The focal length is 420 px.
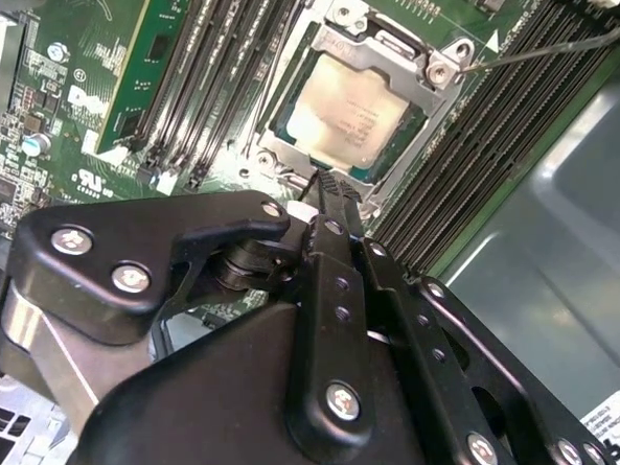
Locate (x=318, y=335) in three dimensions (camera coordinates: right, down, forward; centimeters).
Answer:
(0.1, 1.8, 7.3)

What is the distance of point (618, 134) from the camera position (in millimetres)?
168

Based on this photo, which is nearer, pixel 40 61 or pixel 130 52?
pixel 130 52

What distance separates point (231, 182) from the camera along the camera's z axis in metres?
0.200

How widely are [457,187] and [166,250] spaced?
0.159 metres

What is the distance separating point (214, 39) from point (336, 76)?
5.2 centimetres

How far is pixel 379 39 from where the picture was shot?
159 millimetres

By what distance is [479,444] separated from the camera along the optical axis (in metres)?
0.068

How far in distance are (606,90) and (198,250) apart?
18.9cm

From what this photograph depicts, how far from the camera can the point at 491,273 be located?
0.646 feet

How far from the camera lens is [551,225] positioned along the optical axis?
0.579 ft

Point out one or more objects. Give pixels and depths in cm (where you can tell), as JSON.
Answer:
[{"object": "green module", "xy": [140, 59], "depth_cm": 14.7}, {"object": "thin wire locking lever", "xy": [553, 45]}, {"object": "cpu cover", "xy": [386, 47], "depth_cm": 16.0}]

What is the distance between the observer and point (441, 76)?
17.3cm

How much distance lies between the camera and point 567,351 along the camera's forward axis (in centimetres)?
14.6

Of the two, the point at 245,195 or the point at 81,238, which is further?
the point at 245,195

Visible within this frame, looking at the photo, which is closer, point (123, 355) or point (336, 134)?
point (123, 355)

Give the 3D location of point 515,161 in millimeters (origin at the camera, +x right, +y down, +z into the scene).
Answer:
(96, -33, 195)

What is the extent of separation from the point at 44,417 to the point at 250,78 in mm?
205
